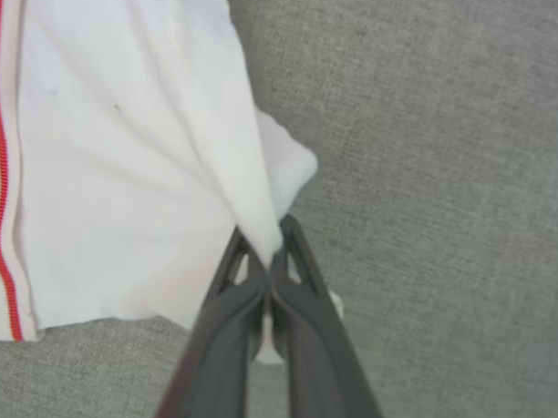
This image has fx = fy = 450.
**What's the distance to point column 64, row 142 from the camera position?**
14.0cm.

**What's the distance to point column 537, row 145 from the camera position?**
15.3cm.

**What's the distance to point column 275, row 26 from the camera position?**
14.6cm.

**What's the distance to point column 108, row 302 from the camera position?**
15.0cm.

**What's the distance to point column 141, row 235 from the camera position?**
14.0cm.

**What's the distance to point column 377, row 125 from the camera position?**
15.0cm.

